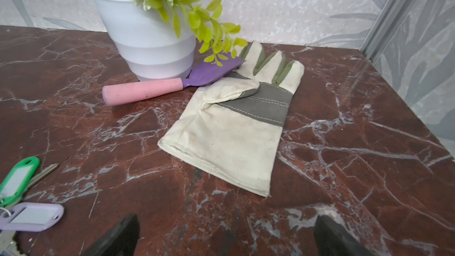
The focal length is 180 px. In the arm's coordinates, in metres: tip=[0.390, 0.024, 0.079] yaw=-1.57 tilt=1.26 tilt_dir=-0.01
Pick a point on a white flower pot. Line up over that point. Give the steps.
White flower pot: at (146, 40)
Going straight down, the gripper lands at: (219, 254)
Gap right in the image ~ -0.089 m
Gap up in the image ~ 0.183 m
Image right, in the arm's axes = (cos(yaw), sin(yaw)) = (cos(-1.57), sin(-1.57)) = (0.001, -1.000)
Image up, in the arm's axes = (-sin(yaw), cos(yaw)) = (1.000, 0.001)
Move = gap right * image right + gap up * image up = -0.089 * (0.001, -1.000) + 0.183 * (1.000, 0.001) = (0.183, 0.089) m
Target = tip + move = (0.390, 0.024) + (0.183, 0.089) = (0.573, 0.113) m
Distance to move = sqrt(0.183**2 + 0.089**2) = 0.203 m
Lined up already (within 0.02 m)? 0.203 >= 0.02, so no
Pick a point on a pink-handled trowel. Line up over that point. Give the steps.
Pink-handled trowel: at (141, 92)
Going straight down, the gripper lands at: (219, 254)
Gap right in the image ~ -0.107 m
Gap up in the image ~ 0.167 m
Image right, in the arm's axes = (cos(yaw), sin(yaw)) = (cos(-1.57), sin(-1.57)) = (0.001, -1.000)
Image up, in the arm's axes = (-sin(yaw), cos(yaw)) = (1.000, 0.001)
Move = gap right * image right + gap up * image up = -0.107 * (0.001, -1.000) + 0.167 * (1.000, 0.001) = (0.167, 0.107) m
Target = tip + move = (0.390, 0.024) + (0.167, 0.107) = (0.557, 0.131) m
Distance to move = sqrt(0.167**2 + 0.107**2) = 0.198 m
Lined up already (within 0.02 m)? 0.198 >= 0.02, so no
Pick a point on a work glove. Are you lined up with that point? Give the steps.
Work glove: at (232, 137)
Going straight down, the gripper lands at: (219, 254)
Gap right in the image ~ 0.015 m
Gap up in the image ~ 0.106 m
Image right, in the arm's axes = (cos(yaw), sin(yaw)) = (cos(-1.57), sin(-1.57)) = (0.001, -1.000)
Image up, in the arm's axes = (-sin(yaw), cos(yaw)) = (1.000, 0.001)
Move = gap right * image right + gap up * image up = 0.015 * (0.001, -1.000) + 0.106 * (1.000, 0.001) = (0.106, -0.015) m
Target = tip + move = (0.390, 0.024) + (0.106, -0.015) = (0.496, 0.009) m
Distance to move = sqrt(0.106**2 + (-0.015)**2) = 0.107 m
Lined up (within 0.02 m)? 0.107 >= 0.02, so no
